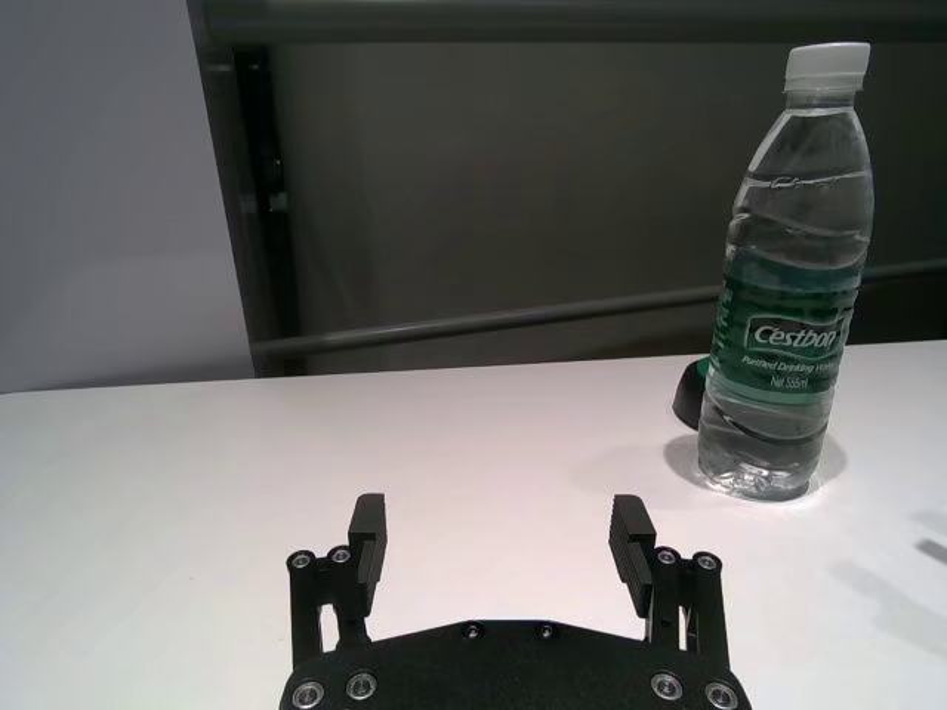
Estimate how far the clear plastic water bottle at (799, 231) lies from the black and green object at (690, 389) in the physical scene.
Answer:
Straight line: 5.8 inches.
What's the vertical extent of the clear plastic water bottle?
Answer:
It's 8.6 inches tall.
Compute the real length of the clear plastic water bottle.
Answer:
My estimate is 8.8 inches.
